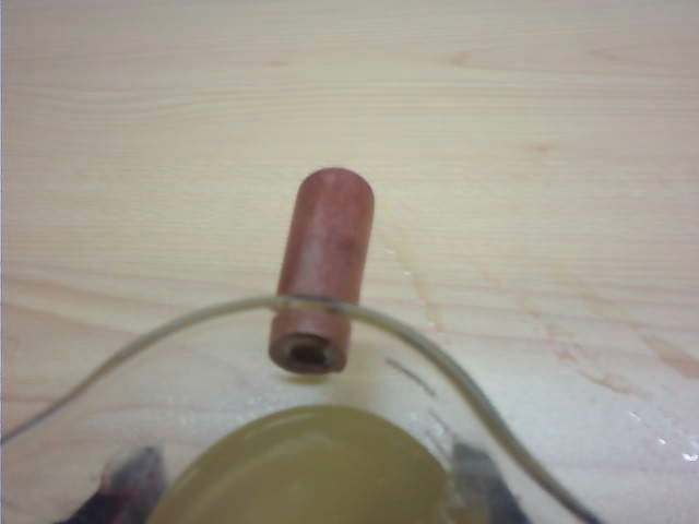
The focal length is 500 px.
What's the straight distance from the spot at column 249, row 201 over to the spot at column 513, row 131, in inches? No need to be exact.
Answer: 4 inches.
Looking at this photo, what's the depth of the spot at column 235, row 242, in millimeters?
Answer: 166 millimeters.
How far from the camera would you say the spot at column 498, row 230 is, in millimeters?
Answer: 161 millimeters.
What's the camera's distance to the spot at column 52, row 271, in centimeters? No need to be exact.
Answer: 16 centimeters.
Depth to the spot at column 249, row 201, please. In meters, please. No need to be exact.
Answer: 0.18 meters.
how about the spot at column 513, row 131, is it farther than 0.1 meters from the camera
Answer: Yes.
